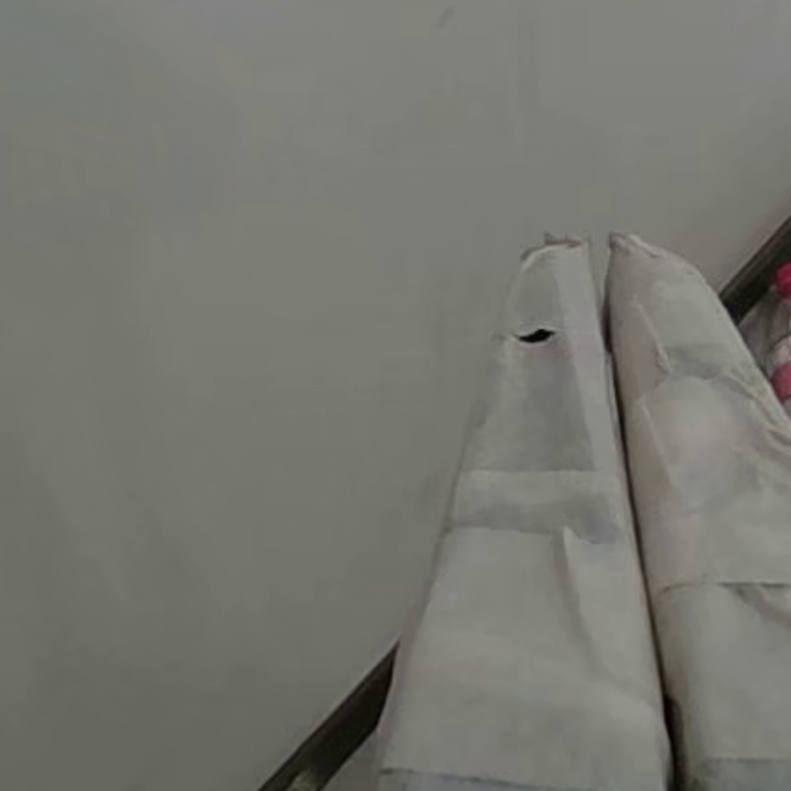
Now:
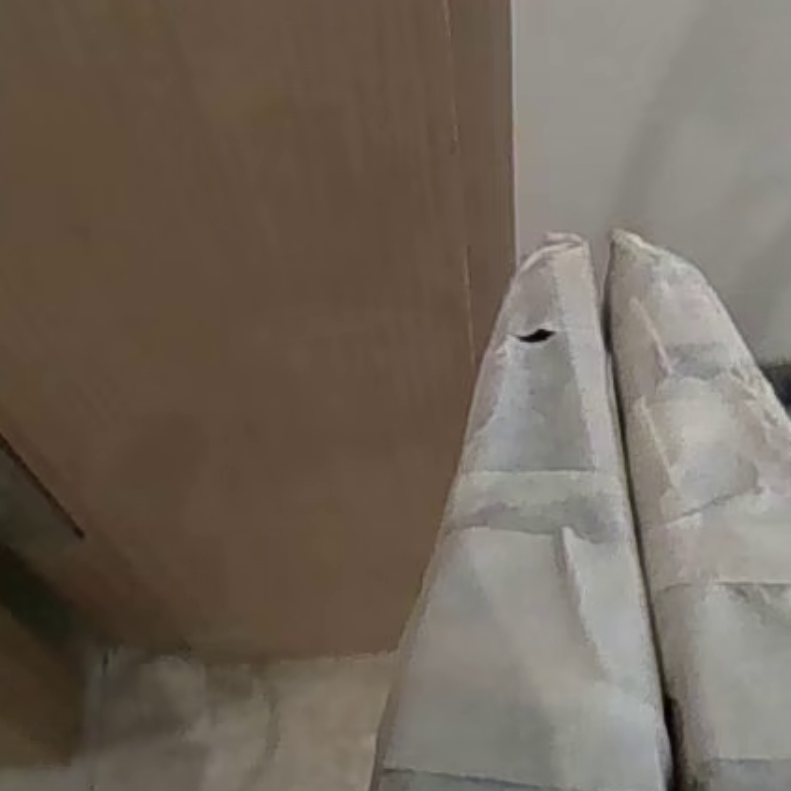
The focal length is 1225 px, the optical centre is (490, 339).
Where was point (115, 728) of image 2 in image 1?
out of view
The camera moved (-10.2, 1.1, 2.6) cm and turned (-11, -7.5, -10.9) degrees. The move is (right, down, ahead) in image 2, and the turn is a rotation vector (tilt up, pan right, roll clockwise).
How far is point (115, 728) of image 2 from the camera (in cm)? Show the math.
Same point in image 1: out of view, so can't triangulate
Depth by eye ≈ 71.8 cm
